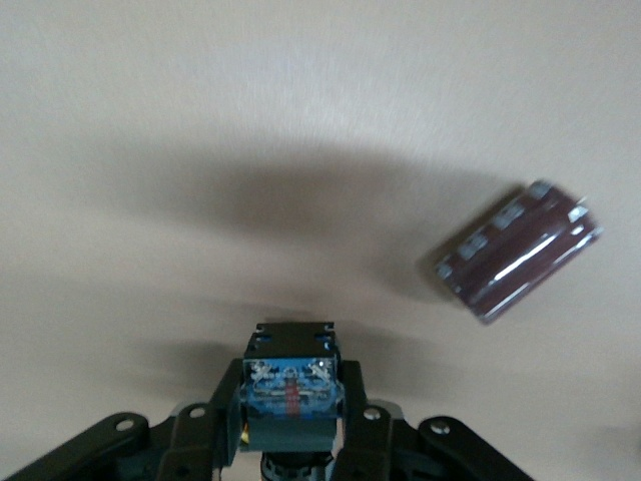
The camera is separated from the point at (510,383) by 17.3 centimeters.
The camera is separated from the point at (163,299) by 16.6 centimeters.
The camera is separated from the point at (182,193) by 15.6 centimeters.
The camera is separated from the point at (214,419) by 11.5 centimeters.
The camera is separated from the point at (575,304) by 16.5 centimeters.
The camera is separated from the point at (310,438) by 13.9 centimeters.
